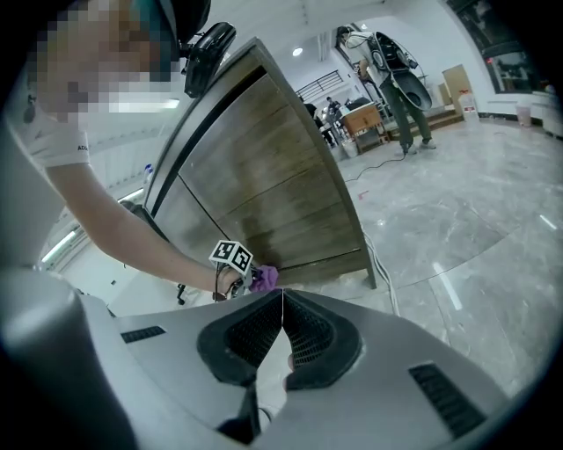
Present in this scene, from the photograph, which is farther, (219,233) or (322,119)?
(322,119)

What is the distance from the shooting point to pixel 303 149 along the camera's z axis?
23.8 cm

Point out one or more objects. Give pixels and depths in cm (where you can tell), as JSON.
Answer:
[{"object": "cabinet", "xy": [265, 177], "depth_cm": 28.8}, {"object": "cloth", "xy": [268, 277], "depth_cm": 44.7}, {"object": "person", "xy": [395, 99]}]

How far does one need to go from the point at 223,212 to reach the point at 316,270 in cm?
33.9

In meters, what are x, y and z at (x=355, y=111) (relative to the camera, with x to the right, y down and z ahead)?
(1.276, -1.995, 1.746)

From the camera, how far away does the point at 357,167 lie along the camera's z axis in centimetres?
157.2

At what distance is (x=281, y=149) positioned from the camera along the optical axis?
24.7 cm

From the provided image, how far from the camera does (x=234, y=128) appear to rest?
0.24 meters

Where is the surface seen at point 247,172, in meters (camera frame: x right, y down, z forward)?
(-0.082, -0.120, 0.291)

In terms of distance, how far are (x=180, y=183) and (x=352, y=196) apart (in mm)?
1136

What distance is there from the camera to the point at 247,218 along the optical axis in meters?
0.36

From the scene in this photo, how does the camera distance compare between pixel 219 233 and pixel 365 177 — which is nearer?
pixel 219 233

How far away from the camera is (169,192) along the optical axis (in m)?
0.39

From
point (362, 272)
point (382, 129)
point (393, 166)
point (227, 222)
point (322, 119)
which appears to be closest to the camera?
point (227, 222)

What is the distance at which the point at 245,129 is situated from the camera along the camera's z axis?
238 millimetres

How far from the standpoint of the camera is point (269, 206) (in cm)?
32.6

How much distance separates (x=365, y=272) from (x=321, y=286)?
7.64 inches

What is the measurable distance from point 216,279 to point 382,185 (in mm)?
1202
